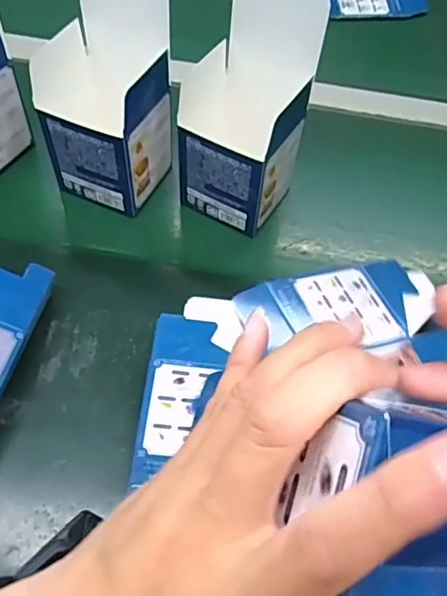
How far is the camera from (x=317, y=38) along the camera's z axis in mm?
413

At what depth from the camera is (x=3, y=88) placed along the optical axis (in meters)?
0.474

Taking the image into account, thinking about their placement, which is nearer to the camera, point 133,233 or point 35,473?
point 35,473

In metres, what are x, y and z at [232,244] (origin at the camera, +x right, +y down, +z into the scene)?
(0.009, -0.051, 0.515)

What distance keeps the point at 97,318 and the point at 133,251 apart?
103 mm

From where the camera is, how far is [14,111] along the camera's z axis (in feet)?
1.630

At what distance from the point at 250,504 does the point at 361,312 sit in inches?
11.84

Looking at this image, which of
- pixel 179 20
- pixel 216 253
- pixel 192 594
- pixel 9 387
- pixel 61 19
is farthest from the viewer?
pixel 179 20

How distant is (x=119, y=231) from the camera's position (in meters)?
0.522

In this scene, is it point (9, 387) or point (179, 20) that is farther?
point (179, 20)

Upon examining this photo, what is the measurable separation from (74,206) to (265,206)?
182 millimetres

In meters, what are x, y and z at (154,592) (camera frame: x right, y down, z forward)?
(-0.019, 0.081, 0.141)

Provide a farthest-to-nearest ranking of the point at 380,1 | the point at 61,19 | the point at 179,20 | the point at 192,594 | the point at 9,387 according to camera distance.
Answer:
1. the point at 179,20
2. the point at 380,1
3. the point at 61,19
4. the point at 9,387
5. the point at 192,594

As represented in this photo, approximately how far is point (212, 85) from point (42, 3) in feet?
0.484

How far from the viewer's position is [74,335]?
0.429m

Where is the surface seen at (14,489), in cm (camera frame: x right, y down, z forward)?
(-14.7, 13.5, 36.9)

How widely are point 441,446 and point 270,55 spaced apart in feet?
1.329

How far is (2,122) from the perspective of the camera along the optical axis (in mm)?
491

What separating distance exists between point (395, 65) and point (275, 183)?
1.104ft

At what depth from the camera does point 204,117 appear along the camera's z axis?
505 millimetres

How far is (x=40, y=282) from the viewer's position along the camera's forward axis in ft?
1.361

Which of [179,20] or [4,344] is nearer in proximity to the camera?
[4,344]

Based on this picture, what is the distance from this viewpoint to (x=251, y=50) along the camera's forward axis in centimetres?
44.9
